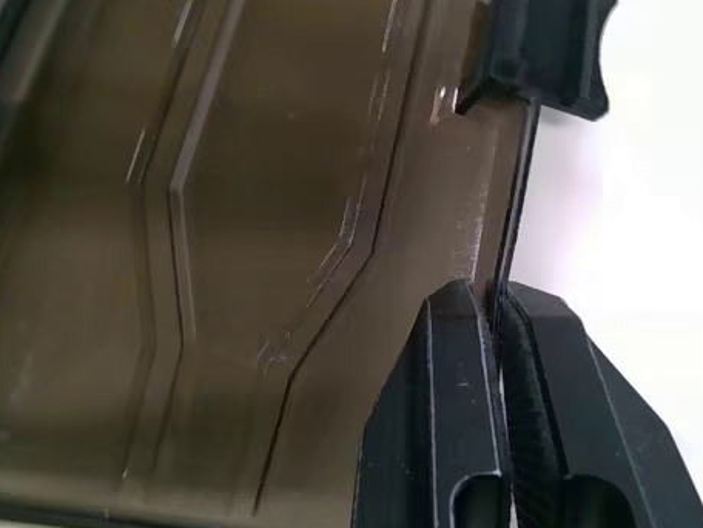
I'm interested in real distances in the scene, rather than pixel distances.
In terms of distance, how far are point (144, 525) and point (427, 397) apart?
0.06m

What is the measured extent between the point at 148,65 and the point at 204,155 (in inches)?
0.87

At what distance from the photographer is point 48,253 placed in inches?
4.37

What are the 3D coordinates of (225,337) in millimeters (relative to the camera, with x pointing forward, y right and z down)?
(109, -22, 13)

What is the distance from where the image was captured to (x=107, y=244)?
0.11 metres

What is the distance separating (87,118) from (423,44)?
6.8 cm

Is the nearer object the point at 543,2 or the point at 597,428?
the point at 597,428

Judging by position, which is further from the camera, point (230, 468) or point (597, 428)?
point (230, 468)

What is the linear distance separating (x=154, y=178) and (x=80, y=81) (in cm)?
2.5

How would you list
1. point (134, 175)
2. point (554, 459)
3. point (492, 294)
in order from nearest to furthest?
point (554, 459) < point (492, 294) < point (134, 175)

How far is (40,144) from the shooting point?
0.12m

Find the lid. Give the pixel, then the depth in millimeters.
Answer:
[222, 238], 113 millimeters

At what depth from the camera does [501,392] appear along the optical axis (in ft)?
0.24

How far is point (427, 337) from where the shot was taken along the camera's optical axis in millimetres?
76

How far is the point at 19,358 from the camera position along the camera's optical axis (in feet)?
0.35

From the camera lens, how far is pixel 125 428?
10.5cm

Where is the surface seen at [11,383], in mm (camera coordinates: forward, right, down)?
(105, -57, 20)

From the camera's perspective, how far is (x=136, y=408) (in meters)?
0.11
